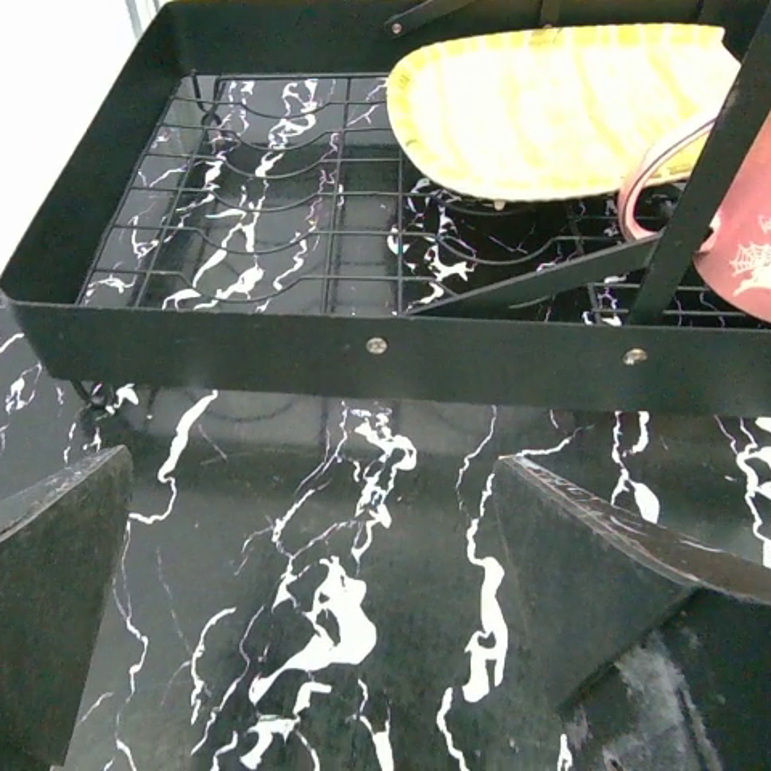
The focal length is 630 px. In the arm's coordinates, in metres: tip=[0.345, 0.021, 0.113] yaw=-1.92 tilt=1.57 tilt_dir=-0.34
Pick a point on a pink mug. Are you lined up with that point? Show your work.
Pink mug: at (765, 256)
Going straight down, the gripper lands at: (330, 626)
Offset right in the image ≈ 0.183 m
Offset up in the image ≈ 0.129 m
Image right, in the arm's axes = (cos(yaw), sin(yaw)) = (cos(-1.92), sin(-1.92)) = (-0.342, -0.940)
Image up, in the arm's axes = (-sin(yaw), cos(yaw)) = (0.940, -0.342)
Move = offset right * image right + offset up * image up = 0.183 * (-0.342, -0.940) + 0.129 * (0.940, -0.342) = (0.059, -0.216) m
New position = tip + move = (0.345, 0.021) + (0.059, -0.216) = (0.404, -0.195) m
Length of the move = sqrt(0.059^2 + (-0.216)^2) = 0.224 m
Lined up (within 0.02 m)? 0.224 >= 0.02, so no
